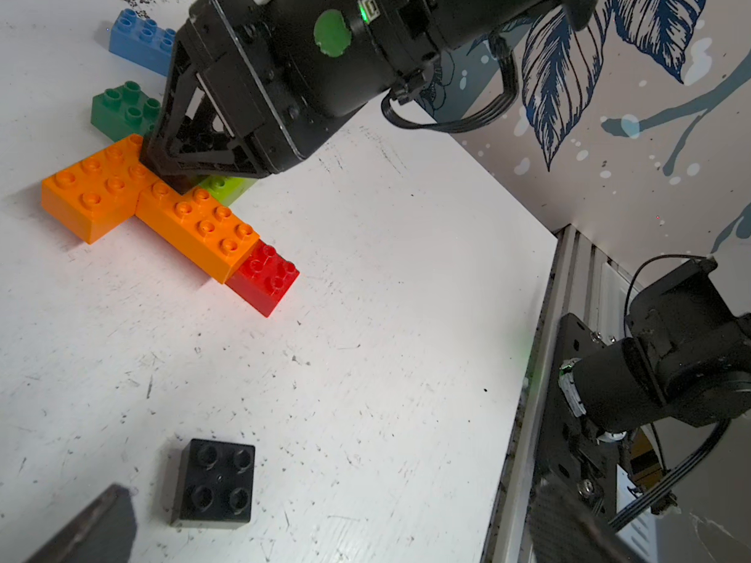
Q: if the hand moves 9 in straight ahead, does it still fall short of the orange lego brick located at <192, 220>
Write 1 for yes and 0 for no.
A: 0
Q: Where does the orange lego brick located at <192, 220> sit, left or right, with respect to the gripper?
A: left
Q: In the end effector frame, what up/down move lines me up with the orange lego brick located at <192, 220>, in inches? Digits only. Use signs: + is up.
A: 0.1
